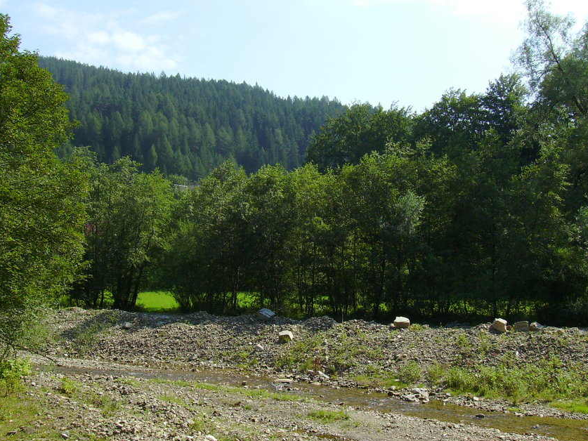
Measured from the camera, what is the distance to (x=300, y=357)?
19.7 m

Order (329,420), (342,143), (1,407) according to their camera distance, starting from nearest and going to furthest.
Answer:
(1,407), (329,420), (342,143)

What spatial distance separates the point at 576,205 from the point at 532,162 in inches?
221

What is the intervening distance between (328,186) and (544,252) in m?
12.3

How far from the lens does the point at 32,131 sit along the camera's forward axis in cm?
1373

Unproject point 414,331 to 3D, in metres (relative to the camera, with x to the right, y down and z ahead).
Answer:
(5.08, 4.66, 21.42)

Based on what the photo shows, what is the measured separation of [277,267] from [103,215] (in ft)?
43.5

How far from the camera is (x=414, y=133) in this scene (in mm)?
44561

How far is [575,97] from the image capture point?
1187 inches

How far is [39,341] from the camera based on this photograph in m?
14.8

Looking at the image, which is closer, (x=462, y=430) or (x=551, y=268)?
(x=462, y=430)

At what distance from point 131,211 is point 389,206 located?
17.5m

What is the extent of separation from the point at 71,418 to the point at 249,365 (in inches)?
401

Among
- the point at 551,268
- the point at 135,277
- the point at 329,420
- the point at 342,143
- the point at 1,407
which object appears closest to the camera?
the point at 1,407

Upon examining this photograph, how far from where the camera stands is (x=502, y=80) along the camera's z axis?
4224 centimetres

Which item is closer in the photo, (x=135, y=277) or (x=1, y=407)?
(x=1, y=407)

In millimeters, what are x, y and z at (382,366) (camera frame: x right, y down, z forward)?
(3153, 5231, 18119)

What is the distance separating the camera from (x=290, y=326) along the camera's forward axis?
76.2ft

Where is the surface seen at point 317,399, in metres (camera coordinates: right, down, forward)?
(0.71, 5.40, 15.21)

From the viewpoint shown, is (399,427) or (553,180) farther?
(553,180)

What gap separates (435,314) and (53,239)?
22.7m

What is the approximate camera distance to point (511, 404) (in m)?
14.3

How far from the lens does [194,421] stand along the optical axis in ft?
36.0
